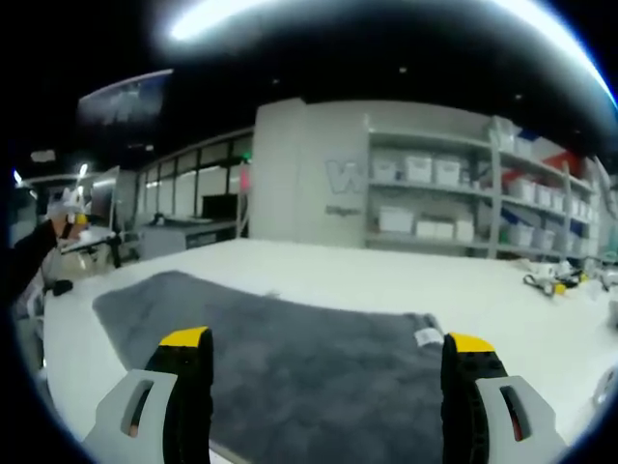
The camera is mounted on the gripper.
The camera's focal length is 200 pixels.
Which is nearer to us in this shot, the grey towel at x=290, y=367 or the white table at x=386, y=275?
The grey towel
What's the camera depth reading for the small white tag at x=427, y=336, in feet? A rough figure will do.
Approximately 1 foot
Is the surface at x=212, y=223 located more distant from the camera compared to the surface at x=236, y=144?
No
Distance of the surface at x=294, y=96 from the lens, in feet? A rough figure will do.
Approximately 8 feet
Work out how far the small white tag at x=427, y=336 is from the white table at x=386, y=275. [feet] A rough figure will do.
Approximately 1 foot
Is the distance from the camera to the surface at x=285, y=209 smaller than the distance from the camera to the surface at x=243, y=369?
No
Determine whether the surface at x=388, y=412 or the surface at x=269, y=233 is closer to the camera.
The surface at x=388, y=412
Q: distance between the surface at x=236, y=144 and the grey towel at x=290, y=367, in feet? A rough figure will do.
Approximately 14 feet
